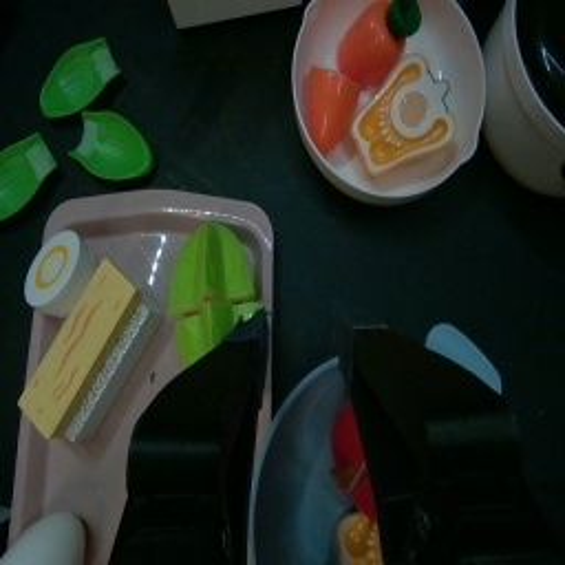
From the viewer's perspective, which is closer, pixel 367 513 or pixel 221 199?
pixel 367 513

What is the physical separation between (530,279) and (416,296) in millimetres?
71

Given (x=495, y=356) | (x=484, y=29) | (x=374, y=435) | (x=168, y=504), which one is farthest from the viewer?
(x=484, y=29)

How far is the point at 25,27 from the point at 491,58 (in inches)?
13.17

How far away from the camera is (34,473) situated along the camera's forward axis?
0.210m

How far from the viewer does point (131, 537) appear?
2.58 inches

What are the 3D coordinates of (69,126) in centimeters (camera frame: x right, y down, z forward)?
(-15.5, -8.6, 25.1)

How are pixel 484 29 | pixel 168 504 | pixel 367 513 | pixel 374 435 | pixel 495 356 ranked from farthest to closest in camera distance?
pixel 484 29 → pixel 495 356 → pixel 367 513 → pixel 374 435 → pixel 168 504

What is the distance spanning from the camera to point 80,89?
243 mm

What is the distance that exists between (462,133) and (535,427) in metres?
0.136

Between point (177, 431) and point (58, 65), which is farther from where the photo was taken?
point (58, 65)

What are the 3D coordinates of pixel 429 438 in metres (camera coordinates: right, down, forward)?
(0.030, 0.024, 0.071)

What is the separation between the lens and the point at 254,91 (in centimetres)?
24.5

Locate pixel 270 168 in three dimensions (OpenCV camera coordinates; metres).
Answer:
(-0.008, -0.058, 0.235)

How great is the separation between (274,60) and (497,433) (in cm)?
23.3

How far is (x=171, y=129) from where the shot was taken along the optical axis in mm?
245

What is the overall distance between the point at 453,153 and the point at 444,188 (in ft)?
0.072

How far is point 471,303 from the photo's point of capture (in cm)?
21.2

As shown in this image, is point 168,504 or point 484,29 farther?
point 484,29

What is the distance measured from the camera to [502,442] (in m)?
0.070

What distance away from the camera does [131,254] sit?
0.762ft

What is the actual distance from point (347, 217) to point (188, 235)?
0.105 metres

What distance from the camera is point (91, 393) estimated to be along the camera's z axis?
20.2cm
